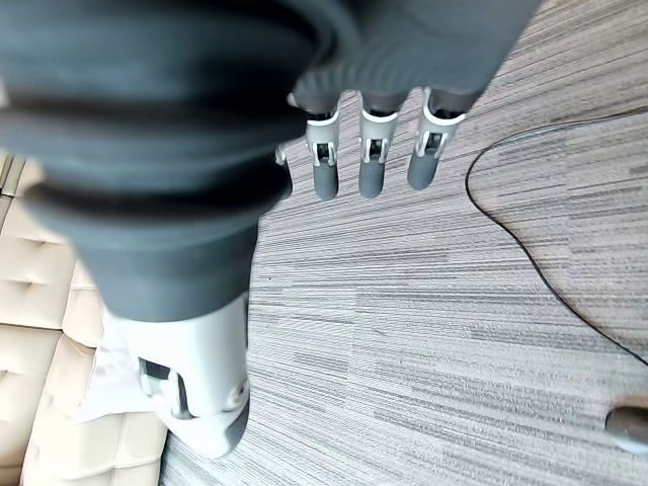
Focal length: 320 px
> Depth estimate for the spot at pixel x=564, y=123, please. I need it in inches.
Around 24.0in.
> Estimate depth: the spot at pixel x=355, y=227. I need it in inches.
That's 35.6in.
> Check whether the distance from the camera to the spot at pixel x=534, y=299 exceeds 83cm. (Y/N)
N
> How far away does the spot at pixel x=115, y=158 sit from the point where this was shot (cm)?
Estimated at 4.4cm.
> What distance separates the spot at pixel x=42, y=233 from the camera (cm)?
I'd estimate 151.8cm.
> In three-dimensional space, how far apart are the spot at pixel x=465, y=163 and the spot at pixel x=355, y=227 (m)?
Just about 0.310m.
